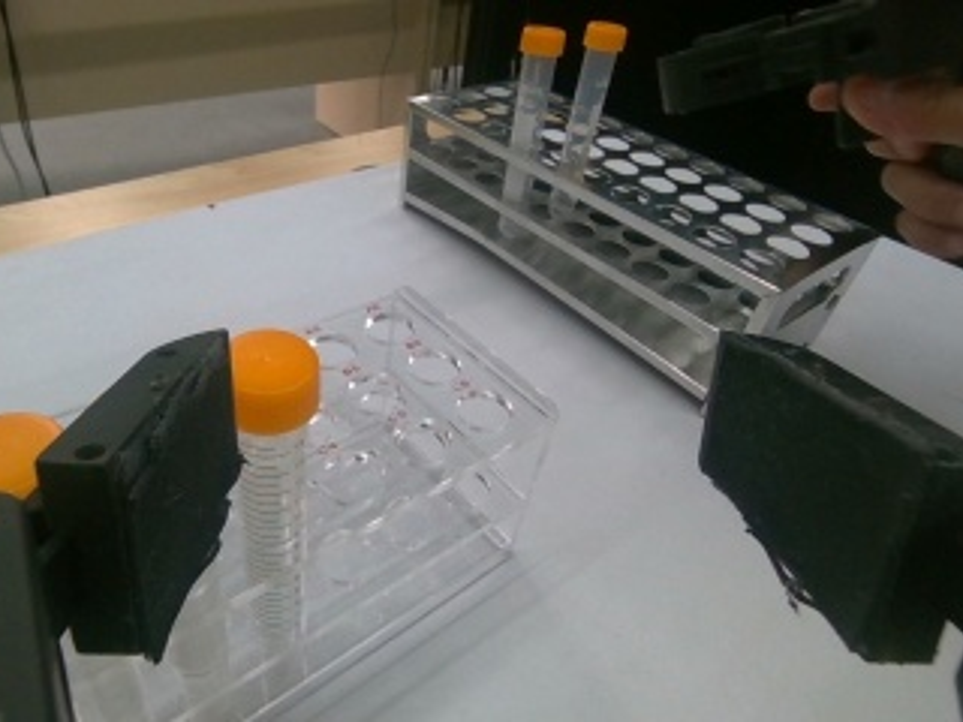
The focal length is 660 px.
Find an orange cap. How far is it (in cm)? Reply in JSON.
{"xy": [272, 353], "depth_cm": 13.2}
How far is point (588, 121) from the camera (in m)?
0.368
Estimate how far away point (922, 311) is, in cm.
39.8
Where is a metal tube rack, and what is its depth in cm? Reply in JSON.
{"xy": [687, 254], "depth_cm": 28.8}
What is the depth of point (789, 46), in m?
0.246
